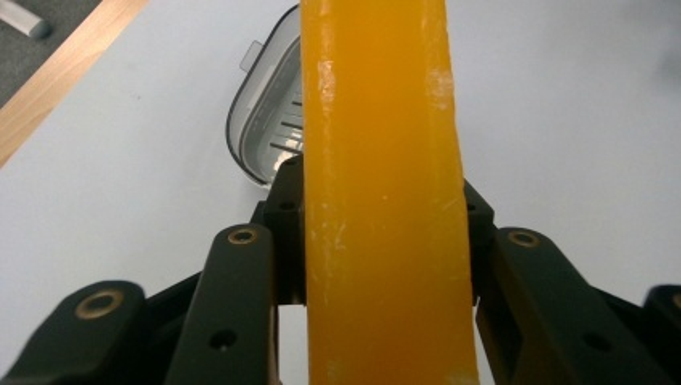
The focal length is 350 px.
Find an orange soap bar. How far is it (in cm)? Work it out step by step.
Position in the image: (386, 228)
Opposite edges: (305, 194), (460, 189)
Span in pixels = sqrt((460 - 305)^2 + (194 - 189)^2) = 155 px
True span: about 3.3 cm
Depth = focal length * true span / span in pixels = 350 * 3.3 / 155 = 7.5 cm
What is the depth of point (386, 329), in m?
0.069
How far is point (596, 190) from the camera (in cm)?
23.4
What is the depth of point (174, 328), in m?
0.067
